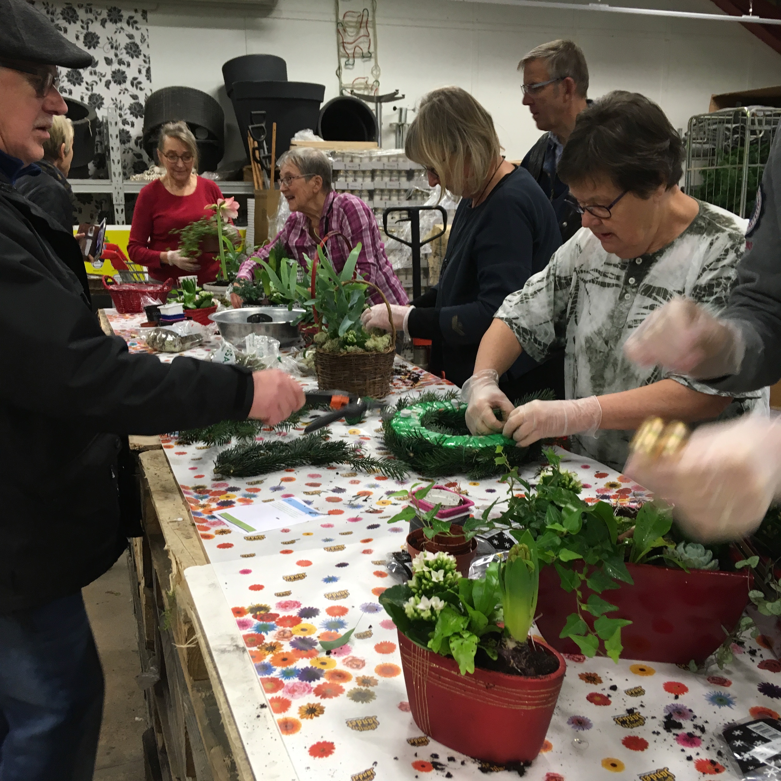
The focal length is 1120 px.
camera to the metal mixing bowl distance pls
I need it in meters. Answer: 3.26 metres
I'd like to know the distance between the green wreath form at pixel <448, 440> and the wicker basket at pixel <358, 366>. I need it in meters. Answer: 0.49 metres
ok so the fir sprig on table at pixel <301, 457> and the clear plastic glove at pixel <686, 342>, which one is further away from the camera in this shot Answer: the fir sprig on table
Which of these is closer to the viewer: the green wreath form or the wicker basket at pixel <358, 366>? Answer: the green wreath form
Is the spot at <700, 409> out past 1 metre from the camera? Reply YES or NO. Answer: YES
